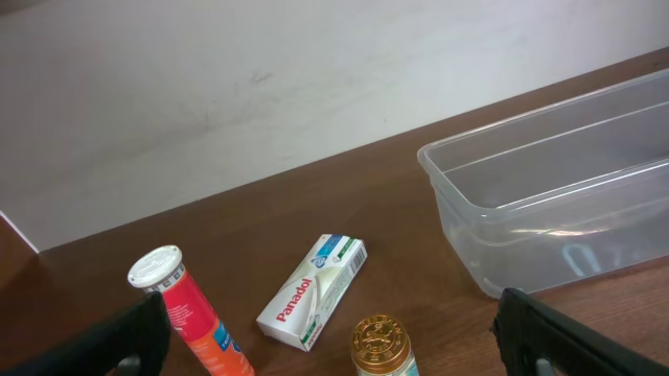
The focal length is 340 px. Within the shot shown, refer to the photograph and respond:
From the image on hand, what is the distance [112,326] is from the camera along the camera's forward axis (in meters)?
0.073

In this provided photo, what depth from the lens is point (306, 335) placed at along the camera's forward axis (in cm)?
28.1

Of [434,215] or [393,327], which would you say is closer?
[393,327]

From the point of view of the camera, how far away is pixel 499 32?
570 mm

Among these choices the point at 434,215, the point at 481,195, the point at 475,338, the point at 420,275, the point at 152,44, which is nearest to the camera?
the point at 475,338

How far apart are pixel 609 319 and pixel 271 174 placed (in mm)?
512

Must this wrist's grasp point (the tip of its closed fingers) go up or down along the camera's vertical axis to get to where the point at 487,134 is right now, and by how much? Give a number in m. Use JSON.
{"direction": "up", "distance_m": 0.086}

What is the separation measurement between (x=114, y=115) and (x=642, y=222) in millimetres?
667

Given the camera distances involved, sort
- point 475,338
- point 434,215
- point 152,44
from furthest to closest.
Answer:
point 152,44, point 434,215, point 475,338

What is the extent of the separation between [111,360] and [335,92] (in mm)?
545

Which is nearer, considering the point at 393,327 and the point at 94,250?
the point at 393,327

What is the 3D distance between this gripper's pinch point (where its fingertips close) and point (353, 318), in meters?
0.225

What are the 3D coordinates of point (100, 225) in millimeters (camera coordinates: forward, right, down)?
(622, -435, 68)

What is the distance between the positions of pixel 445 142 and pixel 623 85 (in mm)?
180

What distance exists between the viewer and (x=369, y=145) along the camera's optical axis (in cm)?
61.9

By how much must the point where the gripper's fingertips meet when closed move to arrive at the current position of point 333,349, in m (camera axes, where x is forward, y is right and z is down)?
(0.187, -0.001, 0.101)

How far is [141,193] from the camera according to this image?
1.991 feet

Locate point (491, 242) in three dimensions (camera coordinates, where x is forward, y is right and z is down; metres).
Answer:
(0.239, 0.110, 0.038)

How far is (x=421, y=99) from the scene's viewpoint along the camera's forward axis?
603 mm

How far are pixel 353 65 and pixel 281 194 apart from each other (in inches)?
9.62

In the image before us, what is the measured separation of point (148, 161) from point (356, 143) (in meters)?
0.365

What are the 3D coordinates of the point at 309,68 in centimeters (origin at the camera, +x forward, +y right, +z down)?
(55.3, -4.2, -19.6)

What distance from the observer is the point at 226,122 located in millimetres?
573

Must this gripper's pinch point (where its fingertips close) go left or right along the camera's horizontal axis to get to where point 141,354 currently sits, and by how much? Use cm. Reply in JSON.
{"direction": "left", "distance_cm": 4.6}

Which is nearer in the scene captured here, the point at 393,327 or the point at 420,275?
the point at 393,327

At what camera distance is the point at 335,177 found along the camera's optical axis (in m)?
0.551

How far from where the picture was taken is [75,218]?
0.610 m
